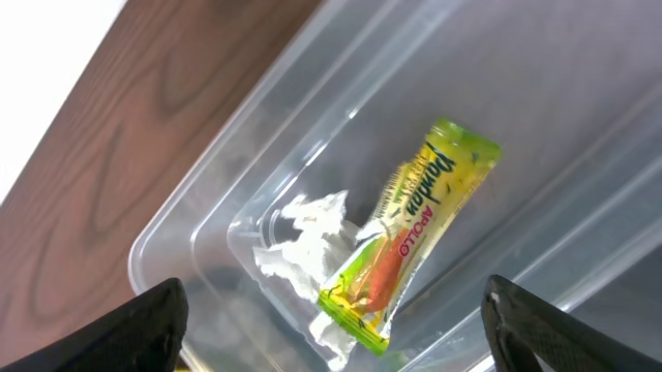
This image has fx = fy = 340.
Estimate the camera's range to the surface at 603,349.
About 6 cm.
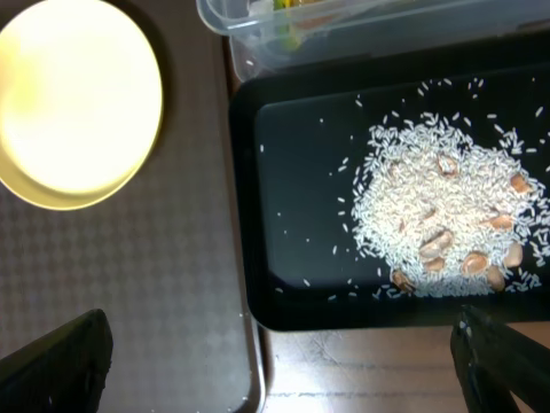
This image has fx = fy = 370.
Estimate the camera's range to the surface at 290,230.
About 30 cm.
